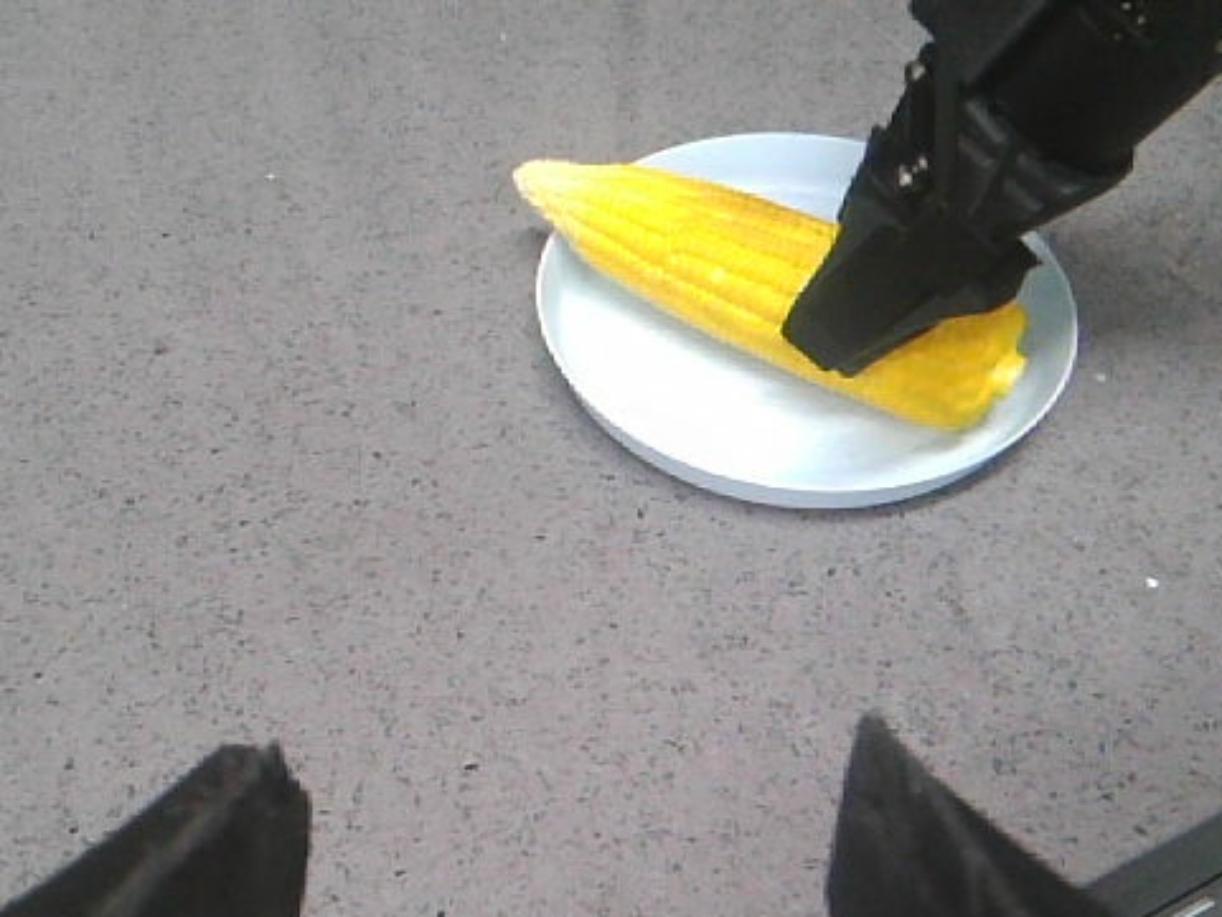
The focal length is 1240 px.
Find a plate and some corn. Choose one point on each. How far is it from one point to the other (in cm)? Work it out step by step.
Plate: at (725, 420), depth ≈ 41.1 cm
Corn: at (707, 252), depth ≈ 40.1 cm
Difference across the image ≈ 5.3 cm
Depth difference = 41.1 − 40.1 = 1.0 cm
Distance = √(difference across the image² + depth difference²) = √(5.3² + 1.0²) = 5.4 cm
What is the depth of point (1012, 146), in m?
0.31
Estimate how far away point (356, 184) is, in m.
0.50
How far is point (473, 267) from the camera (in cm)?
46.4
